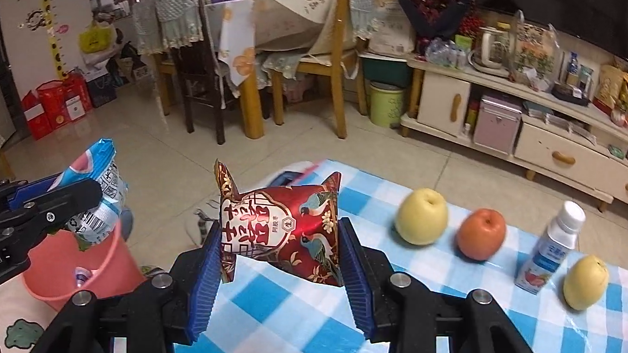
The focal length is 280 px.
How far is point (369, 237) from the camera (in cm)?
39.9
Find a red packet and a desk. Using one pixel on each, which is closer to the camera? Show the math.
Red packet: at (286, 231), depth ≈ 10.7 cm
Desk: at (286, 351), depth ≈ 26.3 cm
Comparison: 10.7 < 26.3
Closer: red packet
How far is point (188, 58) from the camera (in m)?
1.467
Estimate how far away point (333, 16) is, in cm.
120.5
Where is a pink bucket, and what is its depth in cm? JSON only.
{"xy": [68, 264], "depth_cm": 42.3}
